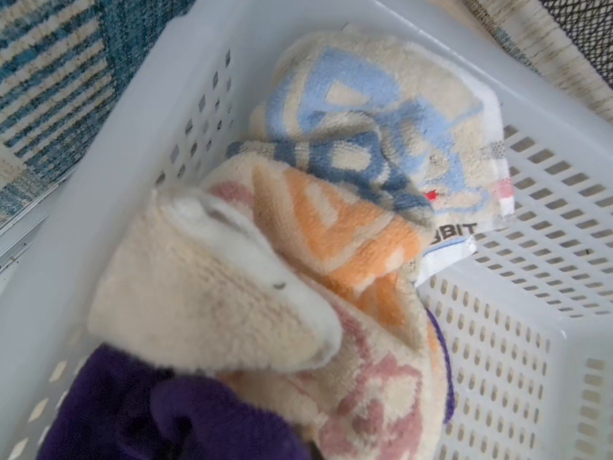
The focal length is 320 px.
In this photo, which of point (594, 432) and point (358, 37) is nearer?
point (358, 37)

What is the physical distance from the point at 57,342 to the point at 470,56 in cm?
17.2

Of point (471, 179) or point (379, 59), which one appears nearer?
point (379, 59)

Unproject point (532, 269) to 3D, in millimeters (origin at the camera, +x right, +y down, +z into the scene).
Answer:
(140, 23, 241)

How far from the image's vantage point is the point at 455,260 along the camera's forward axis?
0.759ft

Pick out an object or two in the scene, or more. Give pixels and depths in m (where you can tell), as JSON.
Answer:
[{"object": "purple towel", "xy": [96, 437]}, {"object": "whitish towel", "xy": [368, 117], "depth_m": 0.143}]

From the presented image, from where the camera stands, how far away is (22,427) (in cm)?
7.0

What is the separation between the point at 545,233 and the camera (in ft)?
0.698

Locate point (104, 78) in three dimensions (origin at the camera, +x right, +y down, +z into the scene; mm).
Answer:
(-115, -82, 162)

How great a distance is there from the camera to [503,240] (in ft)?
0.740

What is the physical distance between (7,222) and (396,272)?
0.790 ft

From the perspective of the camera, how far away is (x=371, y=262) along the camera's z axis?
12.8 cm

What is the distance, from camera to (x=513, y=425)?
0.851ft

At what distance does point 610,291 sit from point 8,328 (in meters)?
0.309

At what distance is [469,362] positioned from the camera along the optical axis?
252 mm

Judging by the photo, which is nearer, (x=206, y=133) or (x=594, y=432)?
(x=206, y=133)

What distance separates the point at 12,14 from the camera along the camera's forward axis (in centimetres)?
9.5

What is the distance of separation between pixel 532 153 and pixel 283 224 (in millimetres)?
131
